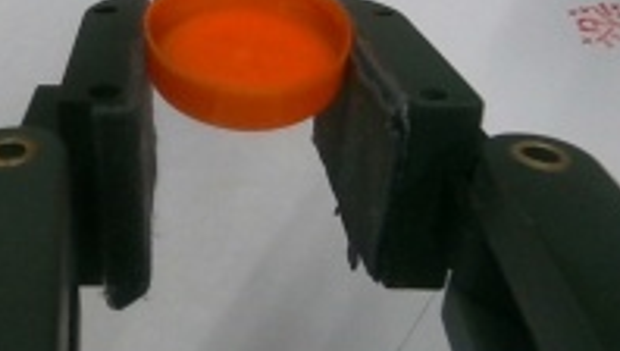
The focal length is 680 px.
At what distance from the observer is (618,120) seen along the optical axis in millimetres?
181

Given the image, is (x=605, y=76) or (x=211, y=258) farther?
(x=605, y=76)

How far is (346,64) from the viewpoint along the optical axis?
0.09 metres

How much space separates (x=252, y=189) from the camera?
0.541ft

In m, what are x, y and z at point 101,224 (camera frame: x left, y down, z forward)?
(0.024, 0.006, 0.077)

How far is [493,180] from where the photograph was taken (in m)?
0.07

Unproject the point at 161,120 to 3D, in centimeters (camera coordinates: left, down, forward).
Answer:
(3.9, -1.4, 17.2)

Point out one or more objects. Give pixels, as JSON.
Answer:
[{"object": "small orange cap", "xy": [248, 45]}]

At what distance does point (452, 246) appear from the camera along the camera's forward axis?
0.276ft

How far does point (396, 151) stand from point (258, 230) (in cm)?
8.6

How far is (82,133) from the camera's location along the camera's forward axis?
73mm

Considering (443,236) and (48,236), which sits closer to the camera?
(48,236)

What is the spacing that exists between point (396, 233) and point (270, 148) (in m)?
0.09

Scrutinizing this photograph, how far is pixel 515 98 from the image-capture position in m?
0.18

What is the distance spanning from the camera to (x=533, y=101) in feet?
0.60

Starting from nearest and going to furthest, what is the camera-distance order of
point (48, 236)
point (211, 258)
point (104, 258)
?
point (48, 236)
point (104, 258)
point (211, 258)

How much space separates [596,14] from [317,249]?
0.10 m

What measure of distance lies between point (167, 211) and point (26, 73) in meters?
0.06
